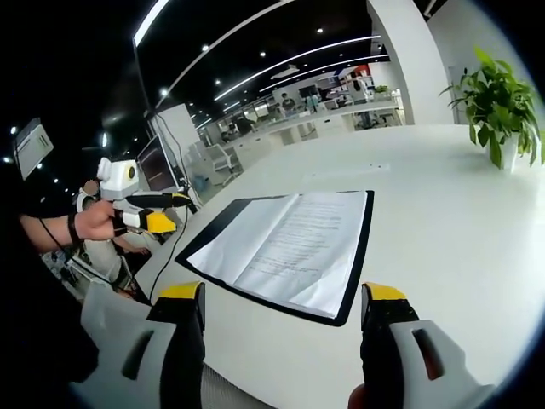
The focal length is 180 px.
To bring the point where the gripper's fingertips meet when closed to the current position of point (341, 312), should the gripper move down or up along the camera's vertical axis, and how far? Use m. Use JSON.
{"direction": "down", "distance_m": 0.072}

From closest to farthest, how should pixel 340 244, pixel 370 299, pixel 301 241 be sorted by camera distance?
pixel 370 299
pixel 340 244
pixel 301 241

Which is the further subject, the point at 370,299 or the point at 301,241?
the point at 301,241

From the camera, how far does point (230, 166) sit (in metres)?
3.25

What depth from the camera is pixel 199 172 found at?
3.85 metres

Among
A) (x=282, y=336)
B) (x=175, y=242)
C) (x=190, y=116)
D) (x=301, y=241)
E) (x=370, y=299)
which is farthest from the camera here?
(x=190, y=116)

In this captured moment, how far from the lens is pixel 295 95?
16.007 ft

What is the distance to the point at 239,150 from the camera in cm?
297.6

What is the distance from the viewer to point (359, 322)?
172mm

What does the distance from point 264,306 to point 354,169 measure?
470mm

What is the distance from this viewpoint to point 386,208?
32.5 cm

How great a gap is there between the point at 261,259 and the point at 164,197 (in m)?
0.23

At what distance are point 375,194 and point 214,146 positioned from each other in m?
3.45

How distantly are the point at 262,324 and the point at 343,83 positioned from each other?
5.42 metres

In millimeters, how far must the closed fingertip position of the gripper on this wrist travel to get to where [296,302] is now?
113

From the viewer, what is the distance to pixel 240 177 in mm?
930

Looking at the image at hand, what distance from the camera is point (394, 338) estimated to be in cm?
3.6

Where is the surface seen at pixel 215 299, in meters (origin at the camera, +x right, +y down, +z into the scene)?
(-0.119, 0.169, 0.287)

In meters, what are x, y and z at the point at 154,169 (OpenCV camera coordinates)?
(-0.559, -0.176, 0.651)

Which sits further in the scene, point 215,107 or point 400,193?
point 215,107

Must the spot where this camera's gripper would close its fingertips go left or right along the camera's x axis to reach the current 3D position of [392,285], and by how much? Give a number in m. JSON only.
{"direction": "right", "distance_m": 0.150}

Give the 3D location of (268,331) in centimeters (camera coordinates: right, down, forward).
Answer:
(-1.5, 17.0, 20.5)

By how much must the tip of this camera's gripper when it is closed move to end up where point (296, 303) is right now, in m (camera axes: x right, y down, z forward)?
(0.019, 0.065, 0.089)

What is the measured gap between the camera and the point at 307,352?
0.537 ft

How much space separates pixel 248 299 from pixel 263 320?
5.3cm

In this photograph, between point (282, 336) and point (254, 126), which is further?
point (254, 126)

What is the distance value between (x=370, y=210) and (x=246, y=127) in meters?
4.86
